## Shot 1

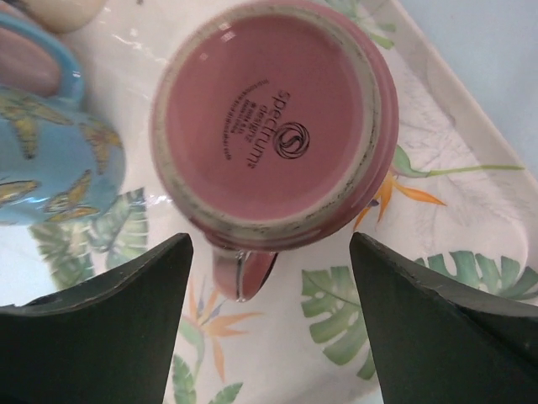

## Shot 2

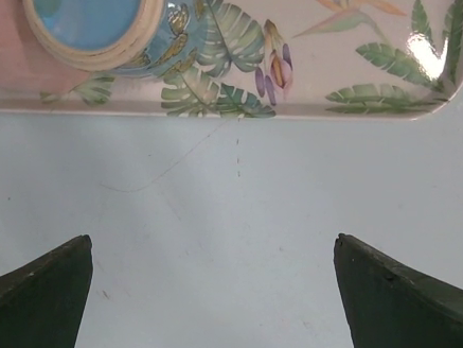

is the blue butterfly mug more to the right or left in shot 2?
left
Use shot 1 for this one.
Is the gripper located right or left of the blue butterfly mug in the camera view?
right
